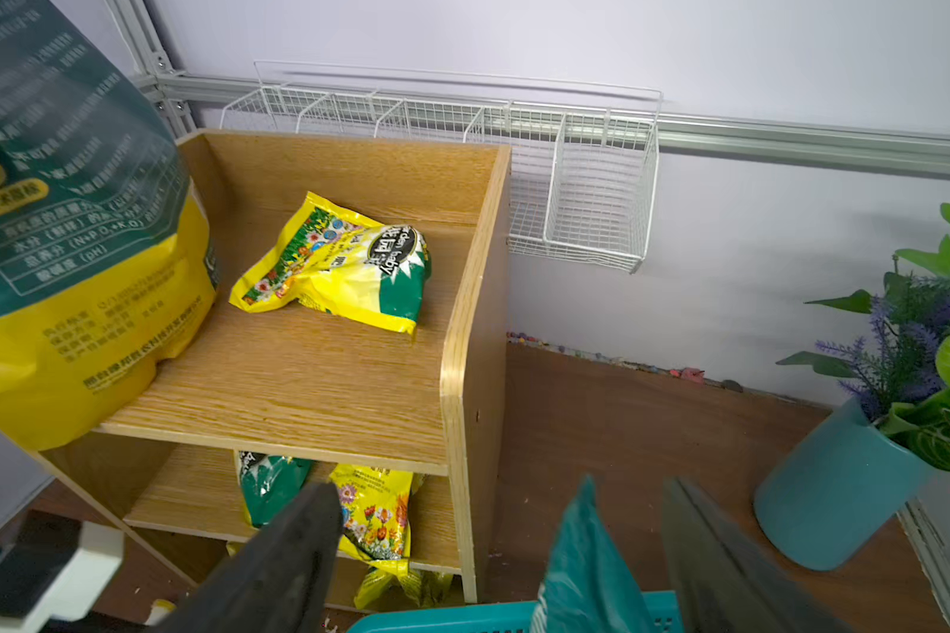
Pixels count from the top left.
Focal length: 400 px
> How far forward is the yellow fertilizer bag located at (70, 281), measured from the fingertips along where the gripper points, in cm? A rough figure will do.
12 centimeters
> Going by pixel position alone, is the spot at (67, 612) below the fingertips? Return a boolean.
True
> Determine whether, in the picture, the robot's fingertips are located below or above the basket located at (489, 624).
Above
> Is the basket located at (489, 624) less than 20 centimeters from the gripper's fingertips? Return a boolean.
False
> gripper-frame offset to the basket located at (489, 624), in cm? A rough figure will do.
Left: 1 centimeter, down: 32 centimeters, forward: 13 centimeters
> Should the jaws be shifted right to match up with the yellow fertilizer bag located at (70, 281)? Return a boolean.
False
